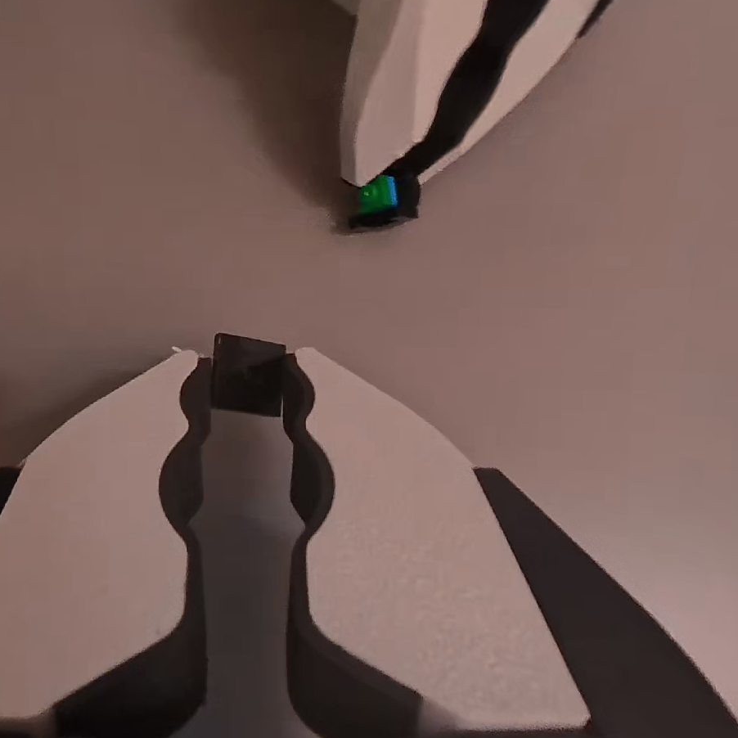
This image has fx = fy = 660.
What is the depth value of the spot at pixel (79, 341)? approximately 176mm
Can you tell how far the spot at pixel (524, 736) is from the camera? approximately 64mm
The spot at pixel (221, 664) is how far from the spot at pixel (79, 341)? approximately 96mm
farther from camera: the spot at pixel (221, 664) or the spot at pixel (665, 150)? the spot at pixel (665, 150)
